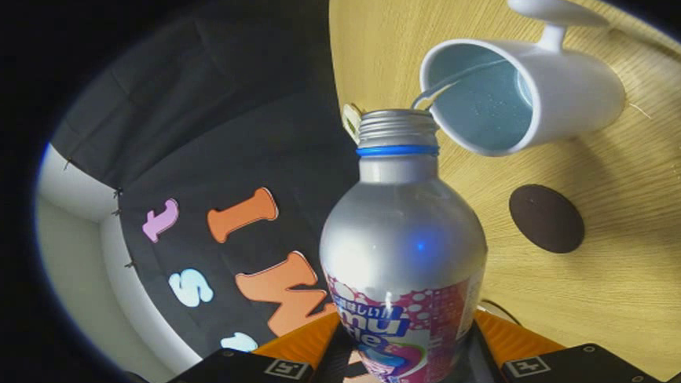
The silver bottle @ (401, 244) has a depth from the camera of 73mm.
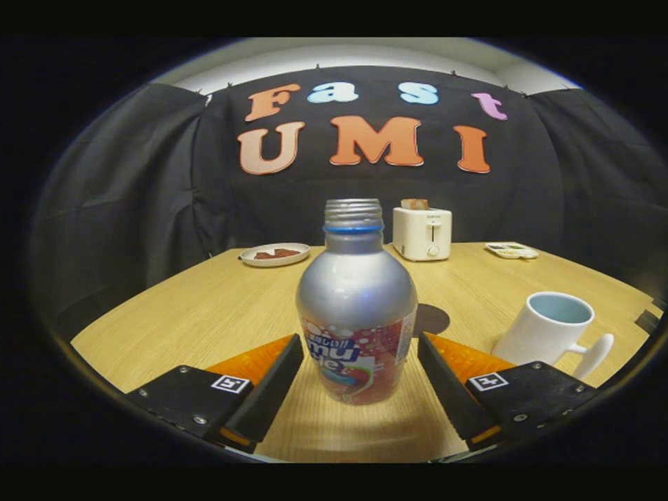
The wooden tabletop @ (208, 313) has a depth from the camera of 302mm.
